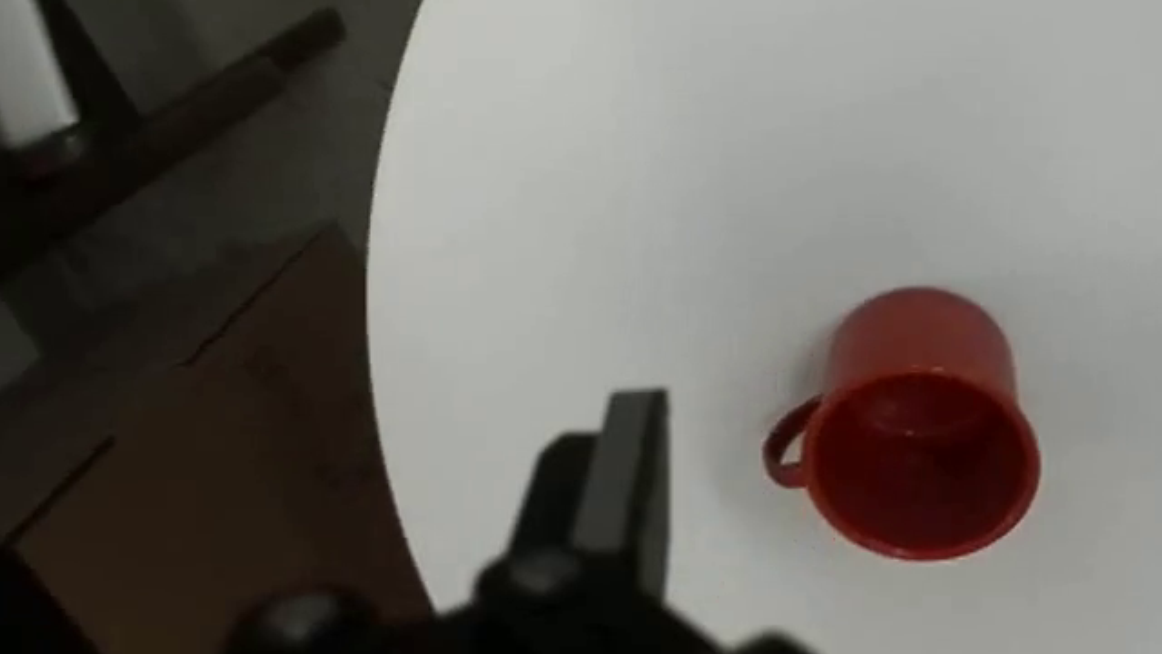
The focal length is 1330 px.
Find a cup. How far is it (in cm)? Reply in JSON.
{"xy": [917, 346], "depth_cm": 52.5}
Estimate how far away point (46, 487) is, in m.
1.046
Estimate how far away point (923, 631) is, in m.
0.658
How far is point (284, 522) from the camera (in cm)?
125.1
